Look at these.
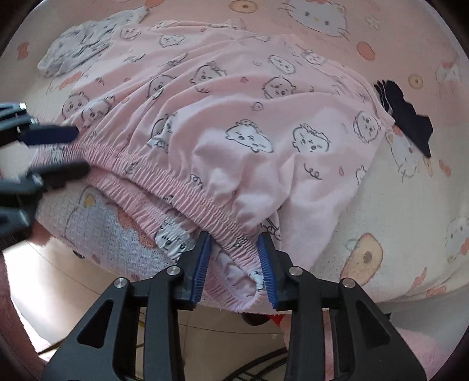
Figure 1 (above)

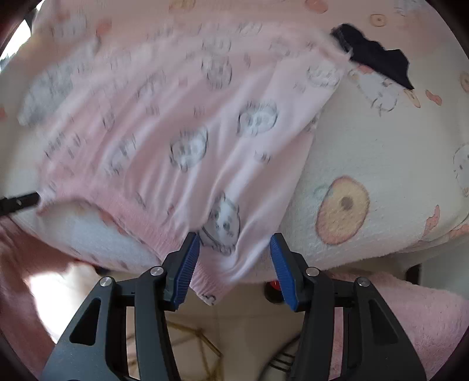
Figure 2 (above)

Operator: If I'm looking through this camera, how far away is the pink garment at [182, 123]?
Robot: 0.127 m.
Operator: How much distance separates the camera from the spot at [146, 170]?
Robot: 0.123 m.
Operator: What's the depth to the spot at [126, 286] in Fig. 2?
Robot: 0.062 m.
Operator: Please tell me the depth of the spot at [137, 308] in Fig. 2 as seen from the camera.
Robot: 0.050 m.
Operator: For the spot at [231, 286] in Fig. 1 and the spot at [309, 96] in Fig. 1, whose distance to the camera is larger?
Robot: The spot at [309, 96] in Fig. 1.
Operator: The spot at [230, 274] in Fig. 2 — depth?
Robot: 0.111 m.
